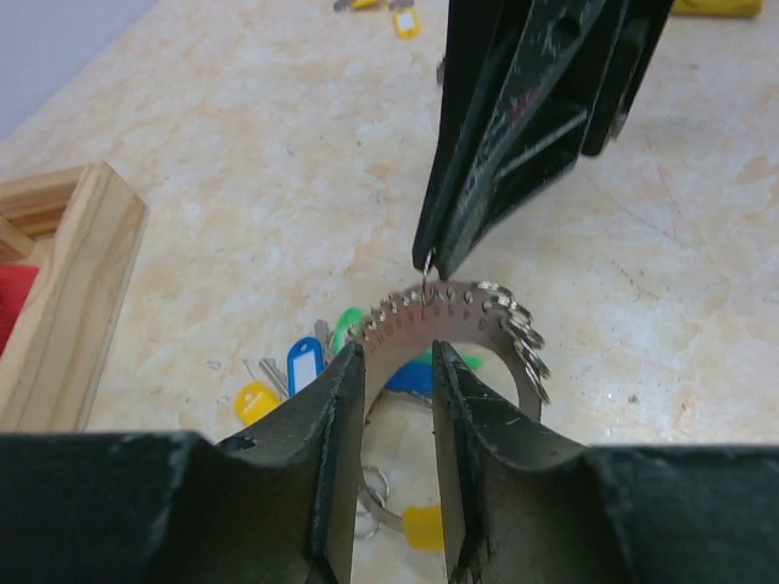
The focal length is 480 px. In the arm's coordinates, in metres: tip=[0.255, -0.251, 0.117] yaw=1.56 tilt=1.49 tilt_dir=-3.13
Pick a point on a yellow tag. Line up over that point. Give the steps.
Yellow tag: at (422, 523)
Spot straight below the gripper: (452, 451)
Error right in the picture ≈ -0.013 m
Error up in the picture ≈ -0.033 m
Picture right, in the arm's axes = (cos(yaw), sin(yaw)) = (cos(1.56), sin(1.56)) = (0.011, 1.000)
Picture up, in the arm's axes = (-sin(yaw), cos(yaw)) = (-1.000, 0.011)
Move = error right × picture right + error up × picture up = -0.013 × (0.011, 1.000) + (-0.033) × (-1.000, 0.011) = (0.033, -0.013) m
Goal = tip + move = (0.255, -0.251) + (0.033, -0.013) = (0.288, -0.264) m
Distance to move = √(0.033² + (-0.013)²) = 0.035 m
Lined up before moving (within 0.02 m)? 0.035 ≥ 0.02, so no
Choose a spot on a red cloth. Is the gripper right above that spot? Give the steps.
Red cloth: at (17, 279)
Spot straight below the gripper: (452, 451)
Error right in the picture ≈ -0.287 m
Error up in the picture ≈ 0.122 m
Picture right, in the arm's axes = (cos(yaw), sin(yaw)) = (cos(1.56), sin(1.56)) = (0.011, 1.000)
Picture up, in the arm's axes = (-sin(yaw), cos(yaw)) = (-1.000, 0.011)
Move = error right × picture right + error up × picture up = -0.287 × (0.011, 1.000) + 0.122 × (-1.000, 0.011) = (-0.125, -0.286) m
Goal = tip + move = (0.255, -0.251) + (-0.125, -0.286) = (0.130, -0.537) m
Distance to move = √((-0.125)² + (-0.286)²) = 0.312 m
Lined up (within 0.02 m)? 0.312 ≥ 0.02, so no
